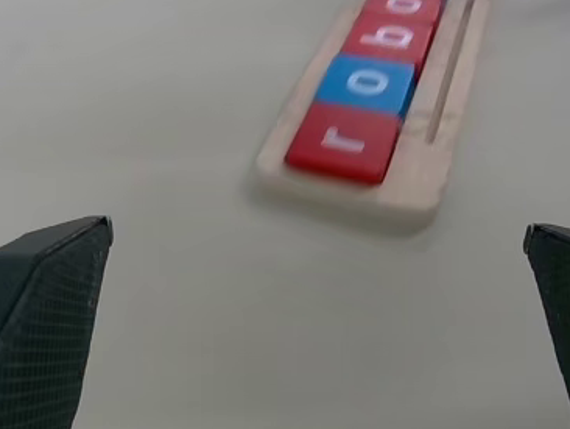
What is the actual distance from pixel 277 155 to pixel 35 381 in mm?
133

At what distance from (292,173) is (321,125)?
20 millimetres

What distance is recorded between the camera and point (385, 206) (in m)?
0.18

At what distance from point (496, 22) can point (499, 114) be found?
0.194ft

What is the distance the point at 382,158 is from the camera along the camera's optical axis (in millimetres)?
187

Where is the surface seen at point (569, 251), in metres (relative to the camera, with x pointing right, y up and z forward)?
(0.041, -0.005, 0.089)

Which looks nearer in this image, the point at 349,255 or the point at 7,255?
the point at 7,255

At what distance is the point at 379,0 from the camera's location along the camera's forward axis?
0.25m

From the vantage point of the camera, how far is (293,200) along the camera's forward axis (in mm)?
191

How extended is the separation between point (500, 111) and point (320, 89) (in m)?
0.06

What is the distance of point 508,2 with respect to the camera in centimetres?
26.1

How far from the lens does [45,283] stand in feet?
0.24

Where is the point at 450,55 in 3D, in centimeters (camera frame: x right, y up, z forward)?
(6.2, 6.0, 23.1)

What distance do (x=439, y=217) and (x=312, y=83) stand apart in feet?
0.23

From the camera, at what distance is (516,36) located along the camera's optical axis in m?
0.24

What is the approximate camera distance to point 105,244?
0.10 metres

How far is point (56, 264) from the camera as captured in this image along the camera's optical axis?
7.7cm

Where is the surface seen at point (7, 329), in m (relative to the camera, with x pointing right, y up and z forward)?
(-0.029, -0.012, 0.064)
